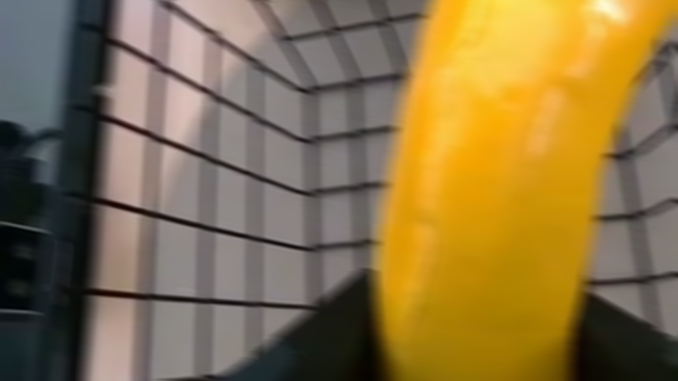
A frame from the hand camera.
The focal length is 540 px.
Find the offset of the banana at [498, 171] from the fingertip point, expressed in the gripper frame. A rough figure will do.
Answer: 2 millimeters right, 34 millimeters up and 27 millimeters back to get there.
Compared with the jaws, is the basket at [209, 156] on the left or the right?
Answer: I'm going with left.
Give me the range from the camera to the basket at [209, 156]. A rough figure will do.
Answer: Depth: 214 millimeters.
